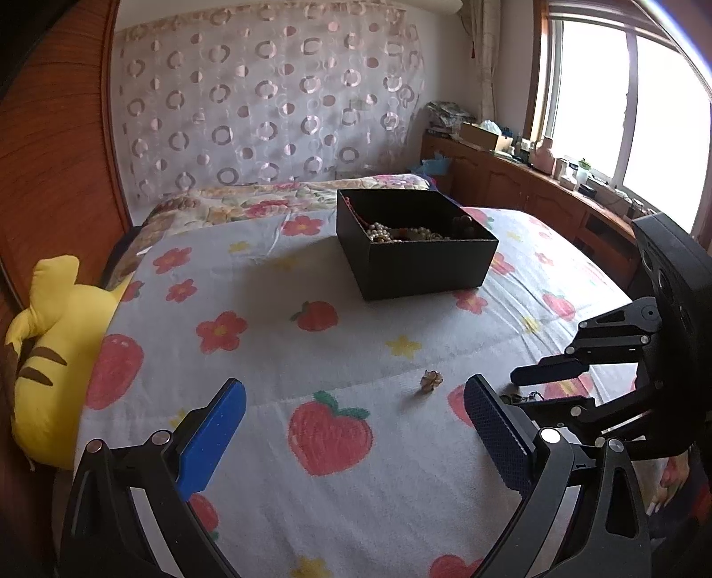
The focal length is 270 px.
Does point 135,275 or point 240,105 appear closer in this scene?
point 135,275

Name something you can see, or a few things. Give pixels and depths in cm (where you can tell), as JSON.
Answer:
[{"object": "black jewelry box", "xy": [418, 246], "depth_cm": 20.5}, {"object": "yellow striped plush toy", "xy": [45, 356]}, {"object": "small gold trinket", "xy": [430, 380], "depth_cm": 16.7}, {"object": "folded floral quilt", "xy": [267, 200], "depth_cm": 109.4}]

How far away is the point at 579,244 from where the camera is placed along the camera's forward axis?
1.01 m

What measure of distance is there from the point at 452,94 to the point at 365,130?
906 mm

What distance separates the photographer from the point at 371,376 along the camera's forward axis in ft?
0.59

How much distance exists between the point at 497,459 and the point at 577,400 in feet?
0.31

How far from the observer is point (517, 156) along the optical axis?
1.44 m

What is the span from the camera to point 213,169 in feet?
5.30

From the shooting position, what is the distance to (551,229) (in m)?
0.42

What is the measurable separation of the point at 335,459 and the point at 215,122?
2.06 meters

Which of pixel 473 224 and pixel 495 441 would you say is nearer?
pixel 495 441

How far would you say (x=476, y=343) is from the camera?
204 millimetres

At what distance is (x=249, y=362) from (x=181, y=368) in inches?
2.15

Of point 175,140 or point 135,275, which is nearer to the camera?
point 135,275

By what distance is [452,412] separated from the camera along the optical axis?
0.521ft

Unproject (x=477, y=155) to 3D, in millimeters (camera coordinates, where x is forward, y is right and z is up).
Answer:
(1509, 817, 986)

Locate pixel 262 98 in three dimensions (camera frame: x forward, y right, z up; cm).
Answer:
(140.6, -63.3, 139.5)

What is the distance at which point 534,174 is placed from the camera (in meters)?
1.16
